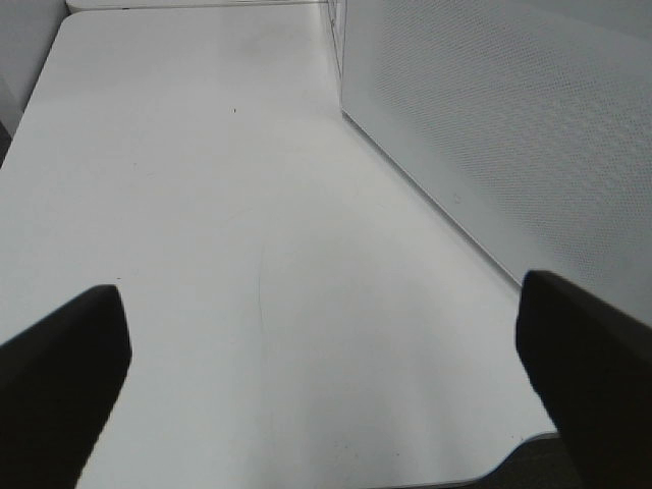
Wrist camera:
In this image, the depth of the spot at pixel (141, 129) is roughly 53.2 cm.
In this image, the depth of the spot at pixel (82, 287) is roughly 40.2 cm.
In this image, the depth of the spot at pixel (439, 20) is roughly 36.7 cm.
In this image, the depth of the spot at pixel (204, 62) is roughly 61.4 cm.
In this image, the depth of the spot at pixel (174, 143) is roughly 51.9 cm.
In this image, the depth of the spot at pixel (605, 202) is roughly 30.3 cm.
